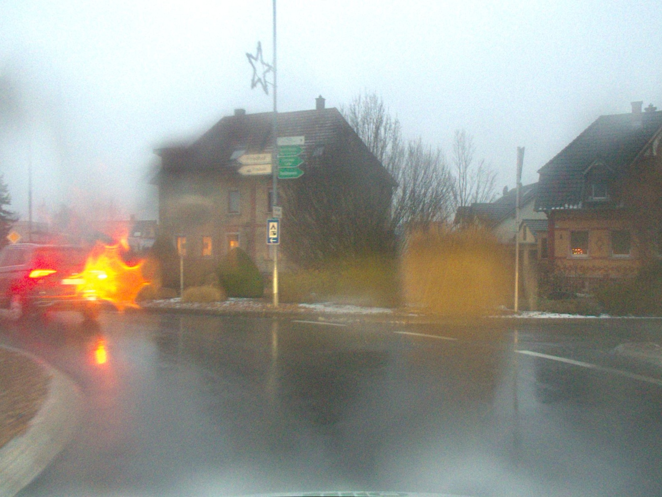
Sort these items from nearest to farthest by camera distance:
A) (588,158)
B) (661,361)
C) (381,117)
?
(661,361) < (381,117) < (588,158)

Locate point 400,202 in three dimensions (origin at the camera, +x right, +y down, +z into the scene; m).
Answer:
(2.35, -1.47, 22.70)

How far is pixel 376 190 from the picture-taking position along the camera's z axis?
2505 cm

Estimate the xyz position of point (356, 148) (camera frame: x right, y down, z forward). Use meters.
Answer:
(0.88, -3.35, 23.52)

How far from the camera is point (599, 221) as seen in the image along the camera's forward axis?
36.4m

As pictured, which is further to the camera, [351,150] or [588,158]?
[588,158]

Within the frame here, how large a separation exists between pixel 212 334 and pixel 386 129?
32.4 feet

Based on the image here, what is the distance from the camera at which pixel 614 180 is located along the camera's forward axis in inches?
1444

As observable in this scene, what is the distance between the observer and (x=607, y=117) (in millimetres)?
40605

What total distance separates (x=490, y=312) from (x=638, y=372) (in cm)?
726

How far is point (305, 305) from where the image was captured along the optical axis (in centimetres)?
1785

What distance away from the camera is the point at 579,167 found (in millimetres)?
38488

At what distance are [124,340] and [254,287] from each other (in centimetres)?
537

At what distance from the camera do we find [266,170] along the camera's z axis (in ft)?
58.2

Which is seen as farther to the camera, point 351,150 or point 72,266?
point 351,150

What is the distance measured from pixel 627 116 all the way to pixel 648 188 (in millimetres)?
20146

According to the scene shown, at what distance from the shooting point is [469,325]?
599 inches

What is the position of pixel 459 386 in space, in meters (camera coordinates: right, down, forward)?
(3.05, 3.13, 15.97)

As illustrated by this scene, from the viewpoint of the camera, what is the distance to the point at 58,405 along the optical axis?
5673 mm

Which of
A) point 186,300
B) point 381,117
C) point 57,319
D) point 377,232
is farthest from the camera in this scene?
point 381,117

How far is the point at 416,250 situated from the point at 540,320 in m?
3.33

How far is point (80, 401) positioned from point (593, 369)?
6578 millimetres

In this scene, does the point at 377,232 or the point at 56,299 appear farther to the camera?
the point at 377,232
